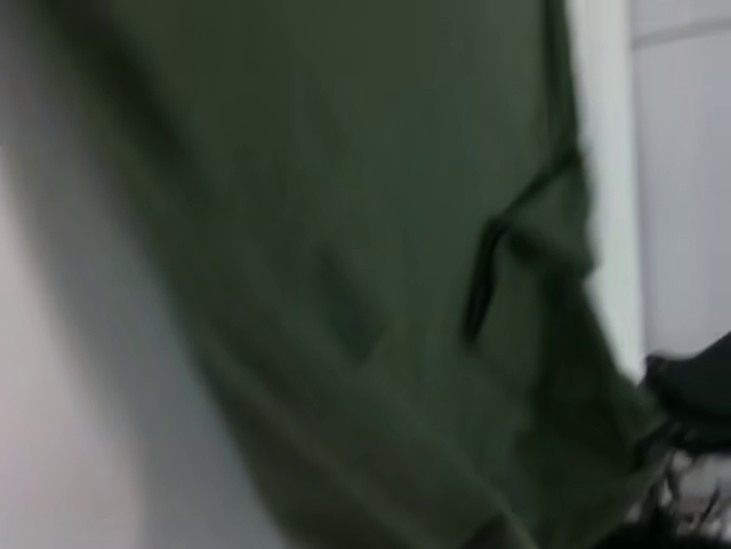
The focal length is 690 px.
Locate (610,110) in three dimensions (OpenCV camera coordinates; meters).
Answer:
(0.263, -0.176, 0.733)

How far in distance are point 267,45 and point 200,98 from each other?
4.5cm

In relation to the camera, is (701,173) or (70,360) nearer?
(70,360)

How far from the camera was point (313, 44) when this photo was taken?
0.281 meters

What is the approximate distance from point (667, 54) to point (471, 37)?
488 millimetres

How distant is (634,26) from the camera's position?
0.808 m

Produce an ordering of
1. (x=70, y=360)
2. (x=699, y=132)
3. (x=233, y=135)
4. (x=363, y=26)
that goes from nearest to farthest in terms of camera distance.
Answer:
(x=70, y=360) < (x=233, y=135) < (x=363, y=26) < (x=699, y=132)

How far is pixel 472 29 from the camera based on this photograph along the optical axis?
412 mm

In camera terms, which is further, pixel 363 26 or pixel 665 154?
pixel 665 154

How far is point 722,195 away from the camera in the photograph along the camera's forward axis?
2.569 feet

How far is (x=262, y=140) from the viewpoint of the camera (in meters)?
0.253

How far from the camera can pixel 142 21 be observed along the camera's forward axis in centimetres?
20.5

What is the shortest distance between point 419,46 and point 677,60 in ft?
1.816

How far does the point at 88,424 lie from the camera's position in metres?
0.191

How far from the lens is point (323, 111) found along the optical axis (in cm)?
28.7

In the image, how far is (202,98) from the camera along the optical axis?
226mm

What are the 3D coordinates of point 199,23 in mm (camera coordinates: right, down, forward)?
(-51, -82, 225)

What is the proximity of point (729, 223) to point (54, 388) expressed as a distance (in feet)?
2.567

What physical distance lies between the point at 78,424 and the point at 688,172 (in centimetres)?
77.3

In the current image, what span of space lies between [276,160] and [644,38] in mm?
689

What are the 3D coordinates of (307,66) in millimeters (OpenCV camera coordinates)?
(-20, -84, 278)

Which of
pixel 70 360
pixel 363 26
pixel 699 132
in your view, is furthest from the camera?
pixel 699 132
